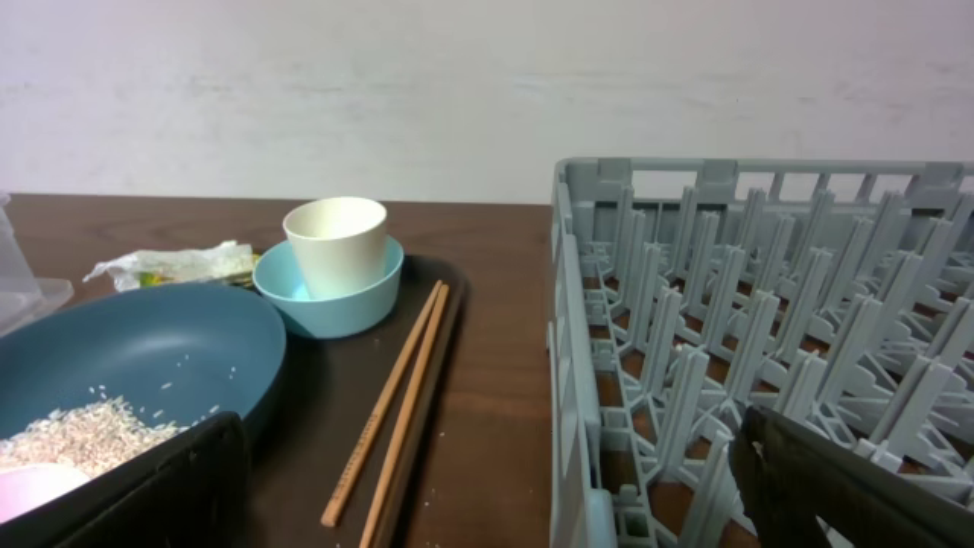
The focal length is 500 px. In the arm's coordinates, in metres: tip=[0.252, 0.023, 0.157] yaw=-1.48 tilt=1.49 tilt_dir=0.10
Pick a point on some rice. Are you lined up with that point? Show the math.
Rice: at (93, 436)
Where the gripper would land if it went straight down: below the picture
Offset right in the picture ≈ -0.247 m
Offset up in the picture ≈ 0.145 m
Picture right, in the arm's axes = (cos(yaw), sin(yaw)) = (cos(-1.48), sin(-1.48)) = (0.091, -0.996)
Picture up, in the arm's axes = (-sin(yaw), cos(yaw)) = (0.996, 0.091)
Move = offset right × picture right + offset up × picture up = -0.247 × (0.091, -0.996) + 0.145 × (0.996, 0.091) = (0.122, 0.259) m
Goal = tip + move = (0.252, 0.023) + (0.122, 0.259) = (0.374, 0.282) m
Distance to move = √(0.122² + 0.259²) = 0.286 m
Lined up (within 0.02 m)? 0.286 ≥ 0.02, so no
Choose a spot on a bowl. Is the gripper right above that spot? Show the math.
Bowl: at (320, 318)
Where the gripper would land if it went straight down: below the picture
Offset right in the picture ≈ -0.128 m
Offset up in the picture ≈ 0.237 m
Picture right, in the arm's axes = (cos(yaw), sin(yaw)) = (cos(-1.48), sin(-1.48)) = (0.091, -0.996)
Picture up, in the arm's axes = (-sin(yaw), cos(yaw)) = (0.996, 0.091)
Move = offset right × picture right + offset up × picture up = -0.128 × (0.091, -0.996) + 0.237 × (0.996, 0.091) = (0.224, 0.149) m
Goal = tip + move = (0.252, 0.023) + (0.224, 0.149) = (0.476, 0.172) m
Distance to move = √(0.224² + 0.149²) = 0.269 m
Lined up (within 0.02 m)? 0.269 ≥ 0.02, so no
